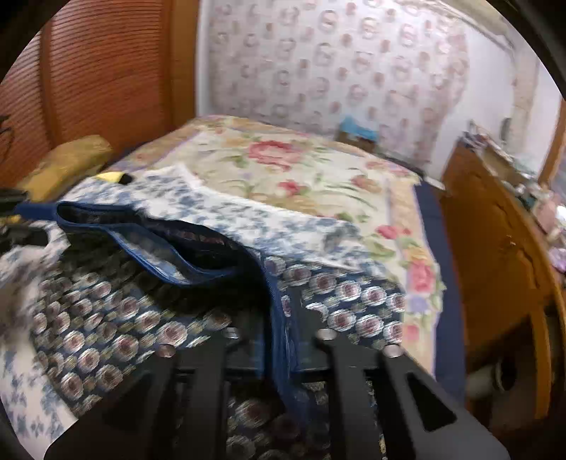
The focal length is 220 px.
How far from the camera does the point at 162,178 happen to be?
70.2cm

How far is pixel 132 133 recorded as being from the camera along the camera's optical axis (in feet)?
2.79

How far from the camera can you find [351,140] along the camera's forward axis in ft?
4.75

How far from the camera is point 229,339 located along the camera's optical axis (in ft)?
0.26

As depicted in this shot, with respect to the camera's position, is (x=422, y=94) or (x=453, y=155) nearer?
(x=422, y=94)

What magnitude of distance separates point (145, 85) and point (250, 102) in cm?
111.7

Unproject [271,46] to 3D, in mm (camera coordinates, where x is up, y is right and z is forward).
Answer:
(1548, -42, 1299)

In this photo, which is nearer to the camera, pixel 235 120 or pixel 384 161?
pixel 384 161

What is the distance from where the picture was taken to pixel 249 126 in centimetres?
117.5

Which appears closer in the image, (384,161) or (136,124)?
(136,124)

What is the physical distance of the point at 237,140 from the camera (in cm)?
103.9

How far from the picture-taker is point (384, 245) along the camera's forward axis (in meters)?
0.61

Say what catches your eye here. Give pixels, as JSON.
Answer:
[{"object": "wooden wardrobe", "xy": [99, 71]}]

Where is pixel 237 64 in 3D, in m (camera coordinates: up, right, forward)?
(1.503, -0.345, 1.476)

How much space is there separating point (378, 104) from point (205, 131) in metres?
1.32

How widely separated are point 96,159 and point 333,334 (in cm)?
45.5

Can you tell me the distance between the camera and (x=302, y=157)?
0.97m

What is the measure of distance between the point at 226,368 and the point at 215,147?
1.04 meters
